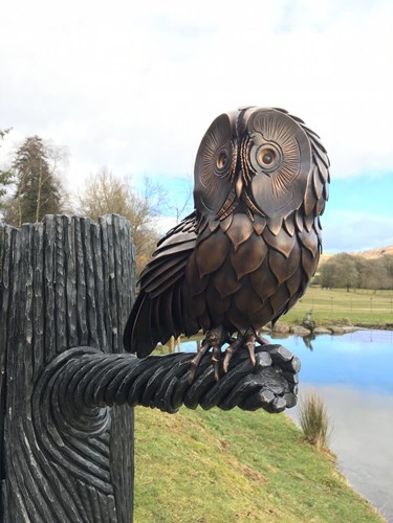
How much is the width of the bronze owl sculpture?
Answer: 0.8 feet.
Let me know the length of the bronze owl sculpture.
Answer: 1.7 feet.
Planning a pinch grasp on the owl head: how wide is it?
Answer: 0.8 feet.
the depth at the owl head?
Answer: 4.5 feet.
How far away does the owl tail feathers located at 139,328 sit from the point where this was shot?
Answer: 5.2 feet.
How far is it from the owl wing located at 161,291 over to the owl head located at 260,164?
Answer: 1.1 feet.
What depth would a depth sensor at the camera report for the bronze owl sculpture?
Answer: 4.5 feet.
